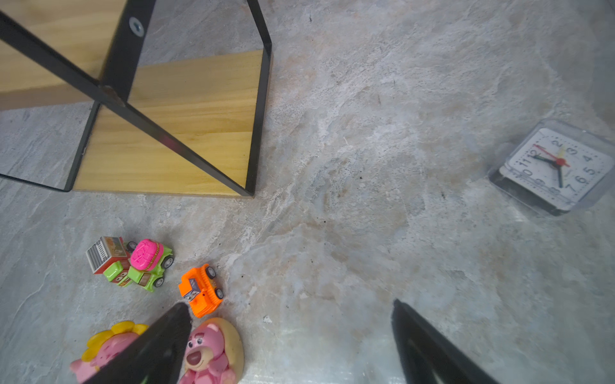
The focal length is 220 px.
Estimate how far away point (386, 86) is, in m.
0.254
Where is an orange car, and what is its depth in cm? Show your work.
Position in the image: (199, 290)
Endpoints: (192, 269), (211, 312)
Apparent size = √((211 − 192)² + (312 − 269)²) = 47 px
Physical size ≈ 4.5 cm
Depth = focal length × physical size / apparent size = 220 × 4.5 / 47 = 21.1 cm
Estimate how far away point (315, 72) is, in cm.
28.2
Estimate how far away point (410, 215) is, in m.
0.211
